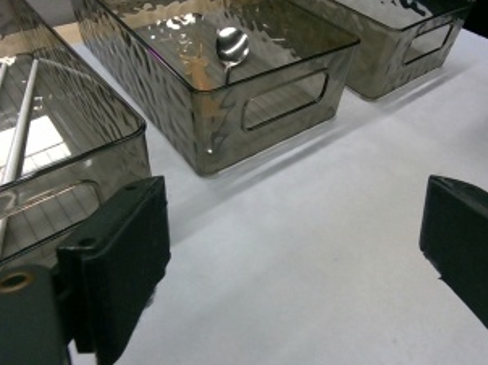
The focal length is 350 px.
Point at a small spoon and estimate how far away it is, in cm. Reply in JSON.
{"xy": [233, 39], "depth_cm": 36.0}
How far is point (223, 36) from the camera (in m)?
0.361
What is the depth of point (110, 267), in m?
0.064
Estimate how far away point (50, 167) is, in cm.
15.8
